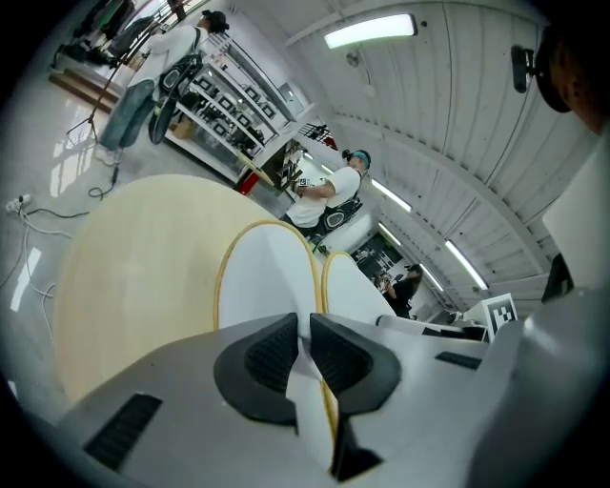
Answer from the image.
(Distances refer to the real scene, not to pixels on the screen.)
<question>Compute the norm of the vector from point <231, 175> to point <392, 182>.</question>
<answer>3.90 m</answer>
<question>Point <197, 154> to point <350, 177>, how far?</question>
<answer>2.70 m</answer>
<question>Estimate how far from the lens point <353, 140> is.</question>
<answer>3.28 m</answer>
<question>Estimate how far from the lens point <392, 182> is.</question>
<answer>3.34 m</answer>
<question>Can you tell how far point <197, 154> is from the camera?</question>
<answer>1.97 m</answer>
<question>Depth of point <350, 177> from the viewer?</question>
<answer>1.03 m</answer>
